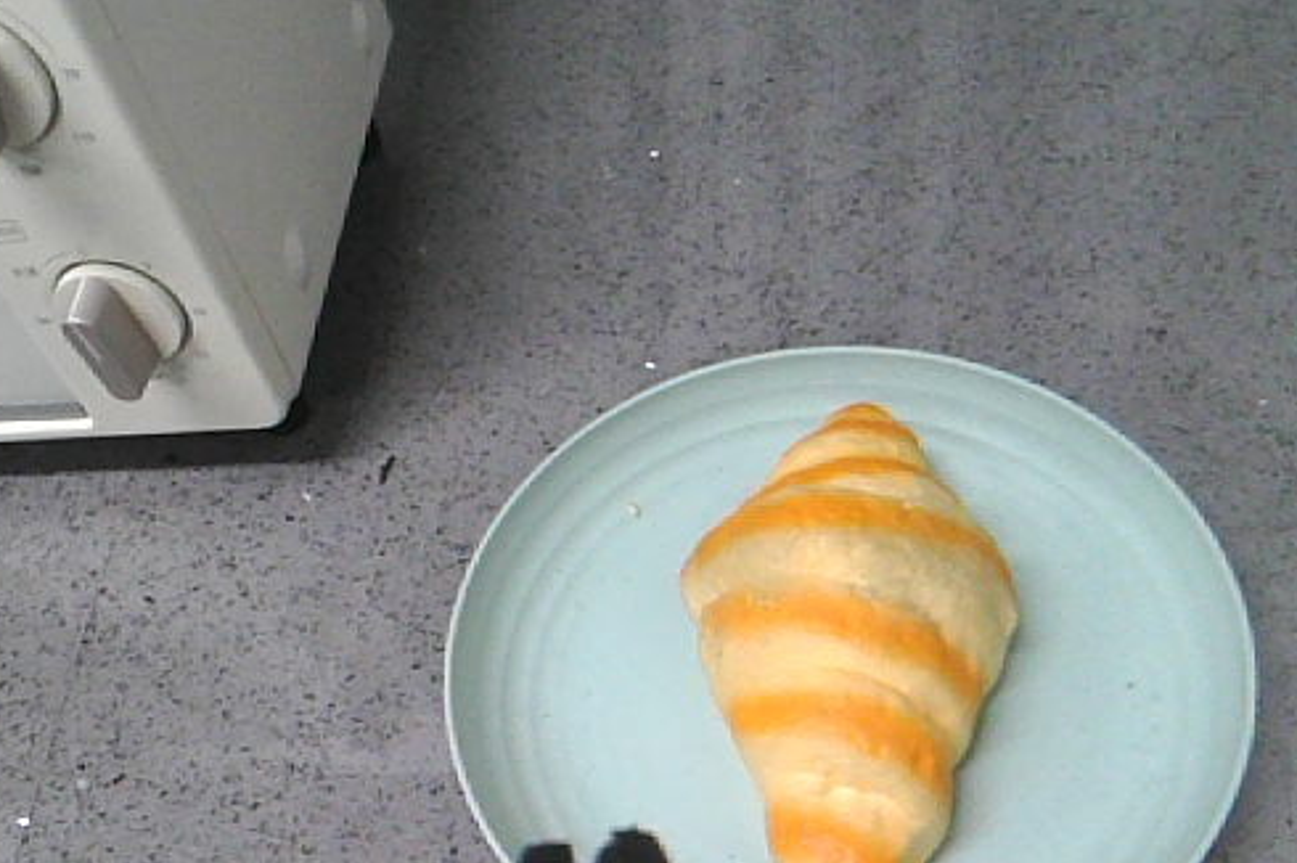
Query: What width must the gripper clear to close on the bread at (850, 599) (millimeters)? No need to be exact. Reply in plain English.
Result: Measured across, the bread at (850, 599) comes to 75 mm.
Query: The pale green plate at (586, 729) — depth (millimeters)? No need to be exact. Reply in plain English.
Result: The range from the camera to the pale green plate at (586, 729) is 350 mm.
